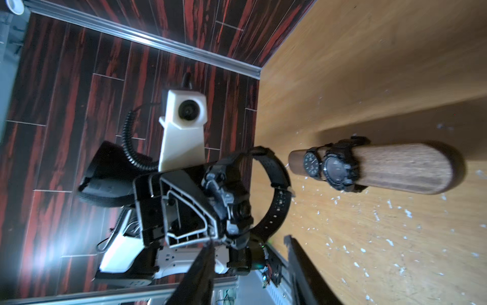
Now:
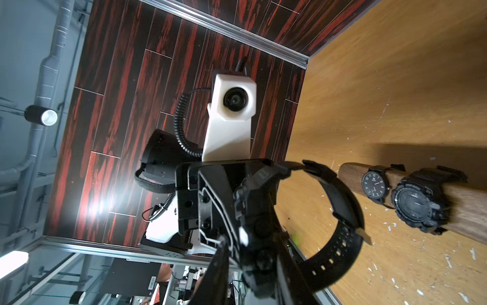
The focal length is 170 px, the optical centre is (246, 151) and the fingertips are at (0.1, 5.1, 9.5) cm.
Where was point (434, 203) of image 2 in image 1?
[346, 164]
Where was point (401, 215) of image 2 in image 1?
[330, 182]
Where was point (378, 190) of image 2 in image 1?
[315, 167]
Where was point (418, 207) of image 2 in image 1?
[339, 171]
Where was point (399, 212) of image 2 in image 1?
[328, 180]
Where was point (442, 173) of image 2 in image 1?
[351, 140]
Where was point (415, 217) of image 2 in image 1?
[338, 180]
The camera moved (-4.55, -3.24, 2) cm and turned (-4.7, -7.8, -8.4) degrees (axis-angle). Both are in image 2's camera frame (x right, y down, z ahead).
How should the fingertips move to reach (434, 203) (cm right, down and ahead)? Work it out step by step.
Match in image 1: (346, 164)
Lens distortion: small
Without the rotation = (346, 164) rotated by (4.7, 7.8, 8.4) degrees = (377, 168)
Parallax in x = 377 − 434 = -57 px
Pixels from centre = 377 − 246 = 131 px
Depth = (focal length × move right − pixels from centre × move ahead) / parallax = (170 × (-4.55) − 131 × 2) / (-57) = (-773.5 − 262) / (-57) = -1035.5 / (-57) = 18.2 cm
Right of the camera ≈ 20.2 cm
Down from the camera ≈ 5.3 cm
From the fingertips = (right, down, depth) − fingertips = (20.2, 5.3, 18.2) − (0.1, 5.1, 9.5) = (20.1, 0.2, 8.7) cm
Between the fingers? no
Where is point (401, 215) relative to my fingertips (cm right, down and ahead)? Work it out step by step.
Match in image 1: (330, 182)
Lens distortion: small
Without the rotation = (330, 182) rotated by (4.7, 7.8, 8.4) degrees = (354, 184)
Parallax in x = 354 − 401 = -47 px
Pixels from centre = 354 − 246 = 108 px
Depth = (focal length × move right − pixels from centre × move ahead) / parallax = (170 × (-4.55) − 108 × 2) / (-47) = (-773.5 − 216) / (-47) = -989.5 / (-47) = 21.1 cm
Right of the camera ≈ 19.3 cm
Down from the camera ≈ 7.4 cm
From the fingertips = (right, down, depth) − fingertips = (19.3, 7.4, 21.1) − (0.1, 5.1, 9.5) = (19.2, 2.3, 11.6) cm
Between the fingers? no
